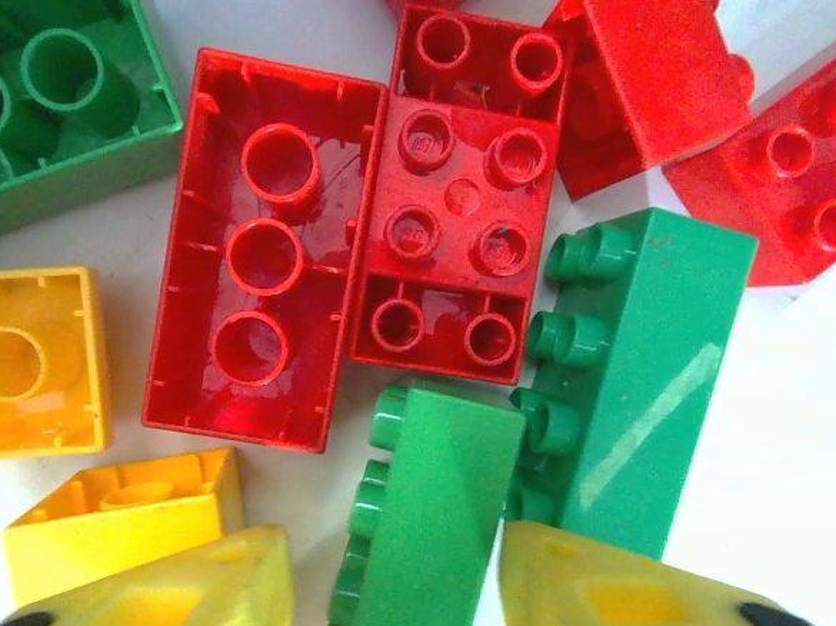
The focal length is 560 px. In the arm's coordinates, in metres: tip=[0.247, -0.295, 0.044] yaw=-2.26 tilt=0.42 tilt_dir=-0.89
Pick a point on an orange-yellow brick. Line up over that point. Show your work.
Orange-yellow brick: pixel (112, 520)
Going straight down, the gripper lands at: (393, 551)
Offset right in the image ≈ -0.044 m
Offset up in the image ≈ 0.008 m
Image right, in the arm's axes = (cos(yaw), sin(yaw)) = (cos(-2.26), sin(-2.26)) = (-0.636, -0.772)
Image up, in the arm's axes = (-sin(yaw), cos(yaw)) = (0.772, -0.636)
Move = offset right × image right + offset up × image up = -0.044 × (-0.636, -0.772) + 0.008 × (0.772, -0.636) = (0.034, 0.029) m
New position = tip + move = (0.247, -0.295) + (0.034, 0.029) = (0.281, -0.266) m
Distance to move = √(0.034² + 0.029²) = 0.045 m
Already lined up (within 0.02 m)? 0.045 ≥ 0.02, so no
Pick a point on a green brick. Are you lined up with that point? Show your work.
Green brick: pixel (26, 135)
Going straight down, the gripper lands at: (393, 551)
Offset right in the image ≈ -0.060 m
Offset up in the image ≈ 0.071 m
Image right, in the arm's axes = (cos(yaw), sin(yaw)) = (cos(-2.26), sin(-2.26)) = (-0.636, -0.772)
Image up, in the arm's axes = (-sin(yaw), cos(yaw)) = (0.772, -0.636)
Move = offset right × image right + offset up × image up = -0.060 × (-0.636, -0.772) + 0.071 × (0.772, -0.636) = (0.093, 0.001) m
New position = tip + move = (0.247, -0.295) + (0.093, 0.001) = (0.340, -0.294) m
Distance to move = √(0.093² + 0.001²) = 0.093 m
Lined up (within 0.02 m)? 0.093 ≥ 0.02, so no
